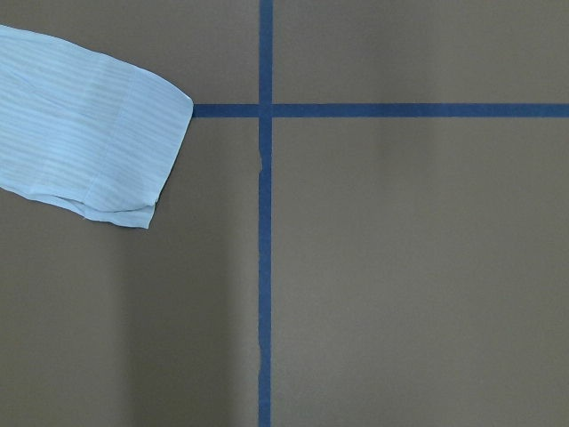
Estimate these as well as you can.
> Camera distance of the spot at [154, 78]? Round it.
Roughly 30 cm.
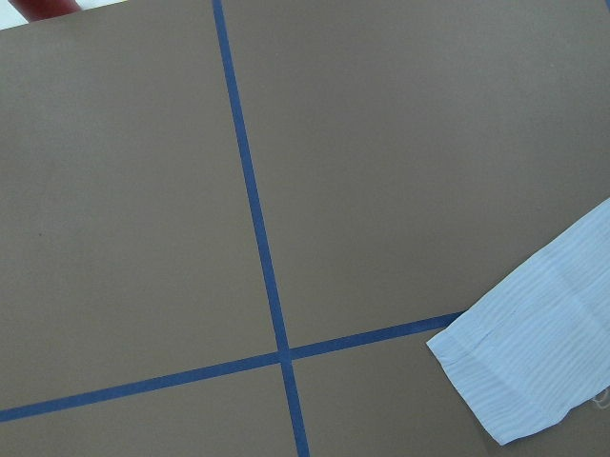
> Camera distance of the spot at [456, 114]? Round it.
Roughly 43 cm.
